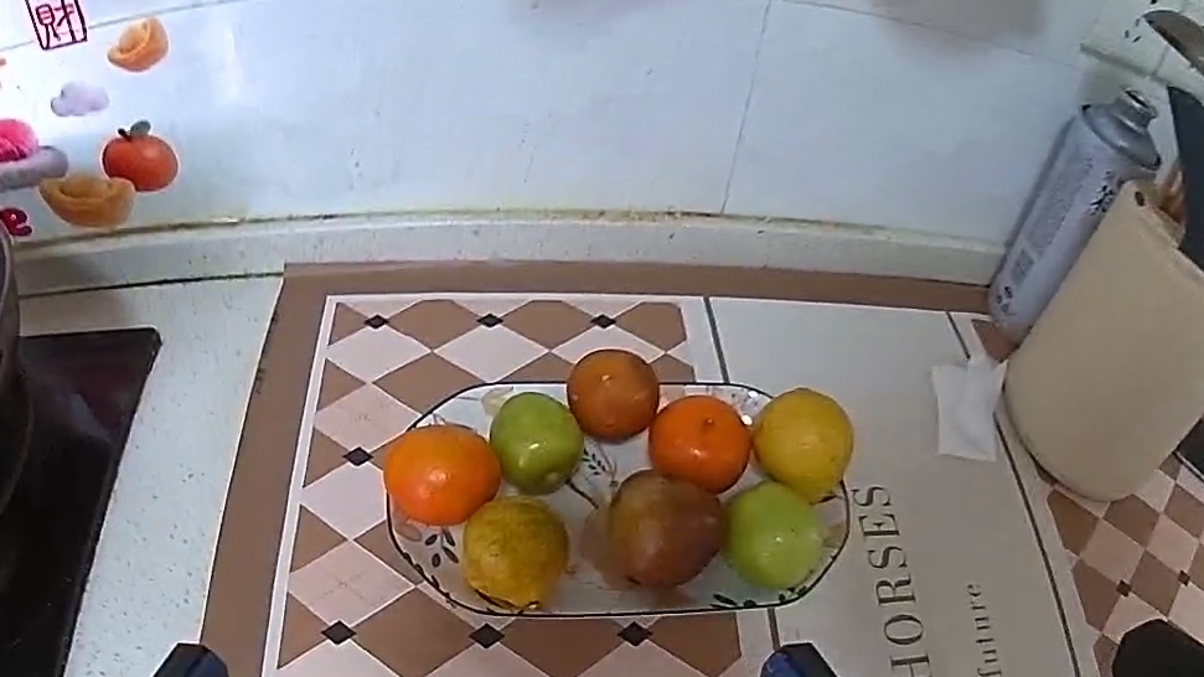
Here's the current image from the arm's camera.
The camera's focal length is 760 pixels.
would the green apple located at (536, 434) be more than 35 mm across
yes
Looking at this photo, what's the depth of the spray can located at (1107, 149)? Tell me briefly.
Roughly 383 mm from the viewpoint.
